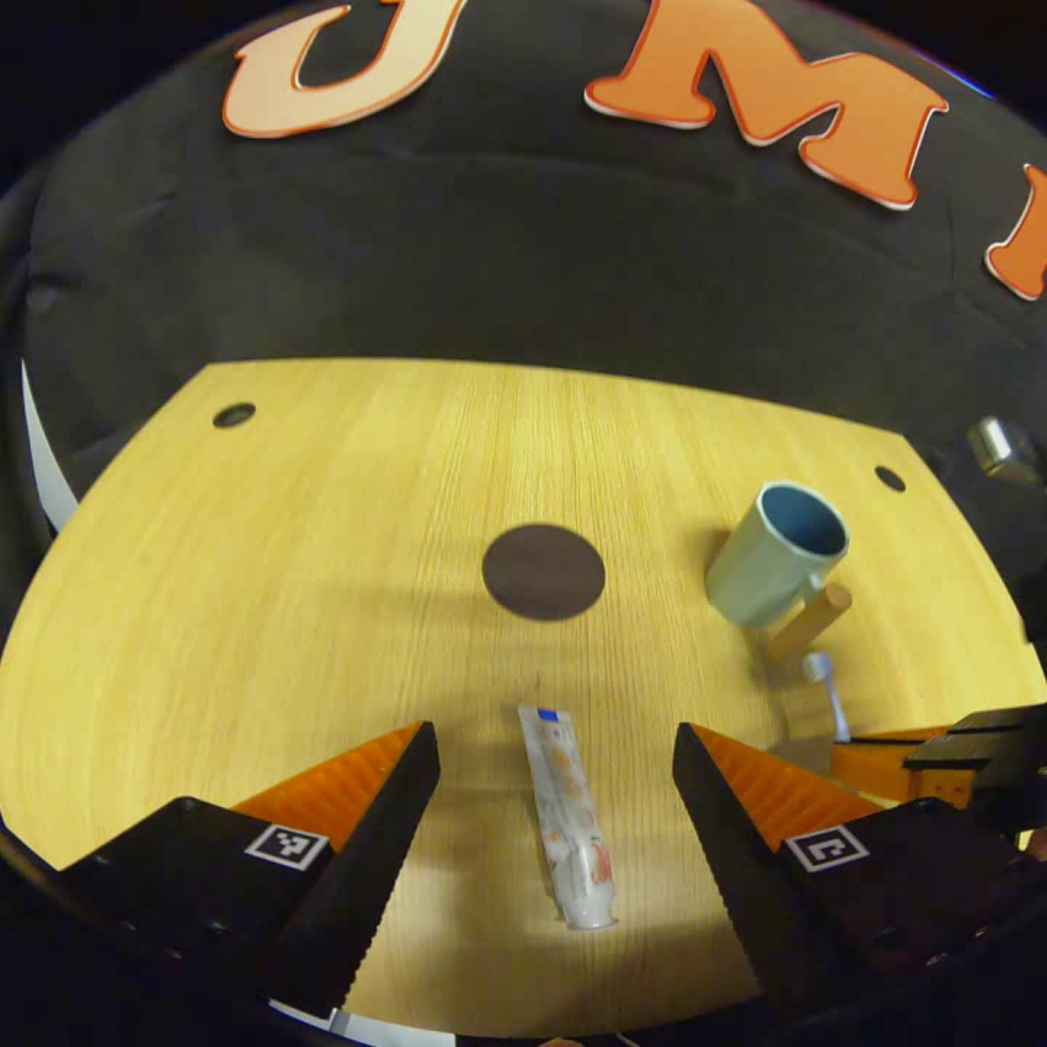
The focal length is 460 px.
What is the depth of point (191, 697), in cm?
21.6
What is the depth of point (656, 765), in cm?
23.9
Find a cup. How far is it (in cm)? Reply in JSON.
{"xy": [777, 554], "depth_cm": 26.0}
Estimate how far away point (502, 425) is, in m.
0.452
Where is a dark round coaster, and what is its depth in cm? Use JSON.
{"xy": [543, 572], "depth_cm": 33.0}
